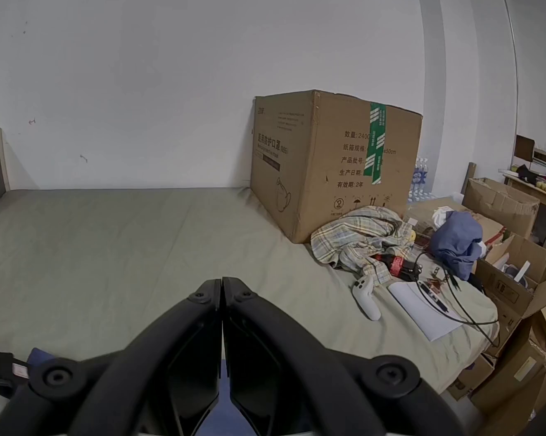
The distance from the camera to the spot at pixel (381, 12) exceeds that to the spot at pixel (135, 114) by 6.7 inches.
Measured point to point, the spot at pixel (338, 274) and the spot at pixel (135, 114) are 43.8 inches apart.
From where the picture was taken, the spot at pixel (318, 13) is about 38.8 inches away.
